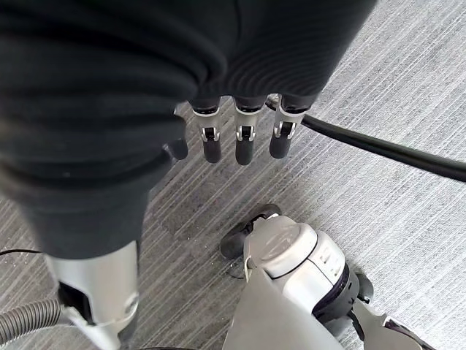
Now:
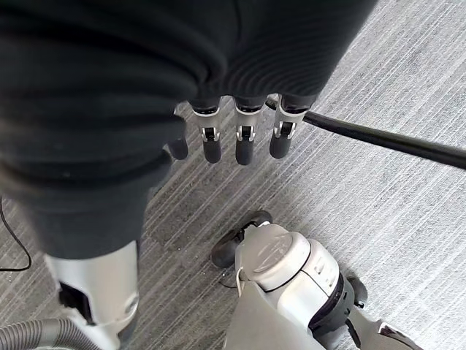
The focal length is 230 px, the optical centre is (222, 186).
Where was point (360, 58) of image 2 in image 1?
[378, 53]
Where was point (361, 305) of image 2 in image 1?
[367, 301]
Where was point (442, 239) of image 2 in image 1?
[452, 239]
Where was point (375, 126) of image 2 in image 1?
[390, 123]
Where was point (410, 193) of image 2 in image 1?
[422, 191]
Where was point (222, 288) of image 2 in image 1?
[229, 278]
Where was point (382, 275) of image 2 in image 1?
[389, 272]
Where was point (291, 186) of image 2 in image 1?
[301, 181]
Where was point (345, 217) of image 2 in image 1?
[354, 213]
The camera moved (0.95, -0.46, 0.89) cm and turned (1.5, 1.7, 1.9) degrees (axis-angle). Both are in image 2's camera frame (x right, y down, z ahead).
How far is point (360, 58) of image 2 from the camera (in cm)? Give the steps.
Match in image 1: (378, 53)
Lens distortion: small
Corrected for the turn = (378, 53) rotated by (-1.5, -1.7, -1.9) degrees = (362, 59)
Parallax in x = 362 - 360 = 2 px, too small to triangulate
Estimated depth ≈ 54.8 cm
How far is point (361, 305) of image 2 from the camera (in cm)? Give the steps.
Match in image 1: (367, 301)
Lens distortion: small
Corrected for the turn = (367, 301) rotated by (-1.5, -1.7, -1.9) degrees = (363, 302)
Parallax in y = 302 - 305 = -3 px, too small to triangulate
Estimated depth ≈ 59.8 cm
